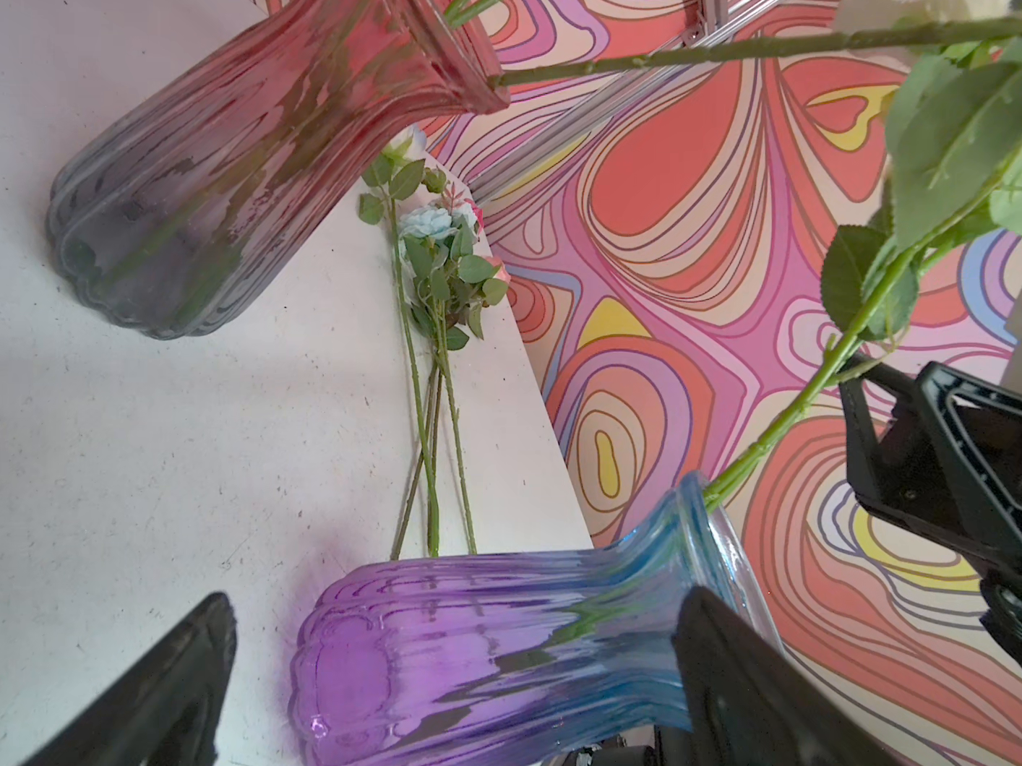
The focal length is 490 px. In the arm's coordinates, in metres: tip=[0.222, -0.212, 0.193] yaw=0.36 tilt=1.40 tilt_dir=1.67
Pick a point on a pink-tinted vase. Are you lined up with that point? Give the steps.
Pink-tinted vase: pixel (199, 191)
Where the gripper would land if lowered vertically: (12, 742)
Offset right in the picture: about -0.061 m, ignoring height (the point only appears right of the landing spot because of the viewpoint)
Offset up in the picture: about 0.163 m
Picture right, in the arm's axes = (cos(yaw), sin(yaw)) = (cos(0.36), sin(0.36)) = (0.936, 0.352)
Picture up, in the arm's axes = (-sin(yaw), cos(yaw)) = (-0.352, 0.936)
Move = offset right * picture right + offset up * picture up = -0.061 * (0.936, 0.352) + 0.163 * (-0.352, 0.936) = (-0.114, 0.131) m
Goal = tip + move = (0.222, -0.212) + (-0.114, 0.131) = (0.108, -0.081) m
Length of the move = sqrt((-0.114)^2 + 0.131^2) = 0.174 m
Lined up (within 0.02 m)? 0.174 >= 0.02, so no
